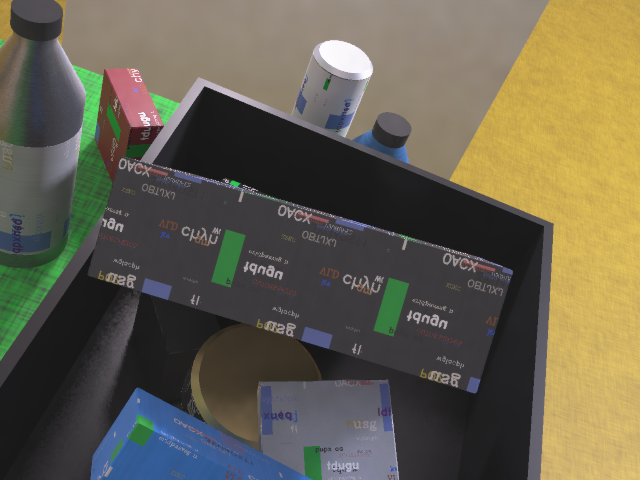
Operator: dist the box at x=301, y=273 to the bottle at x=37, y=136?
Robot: About 21.9 cm.
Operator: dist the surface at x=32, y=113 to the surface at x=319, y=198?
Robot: About 24.6 cm.
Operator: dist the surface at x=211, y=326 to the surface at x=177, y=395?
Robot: About 5.9 cm.
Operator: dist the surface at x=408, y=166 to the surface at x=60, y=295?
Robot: About 29.3 cm.
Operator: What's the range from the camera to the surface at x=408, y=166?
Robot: About 64.2 cm.
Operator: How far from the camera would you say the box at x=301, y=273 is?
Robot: About 42.0 cm.
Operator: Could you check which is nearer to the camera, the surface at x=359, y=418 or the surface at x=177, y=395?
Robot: The surface at x=359, y=418.
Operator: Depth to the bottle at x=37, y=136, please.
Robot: About 52.8 cm.
